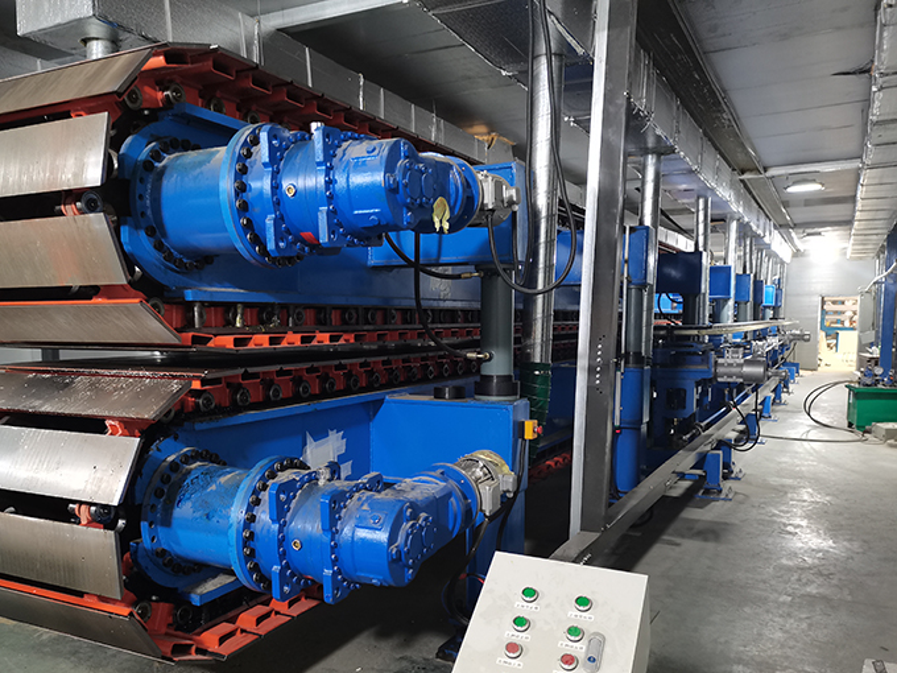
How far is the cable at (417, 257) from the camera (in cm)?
332.7
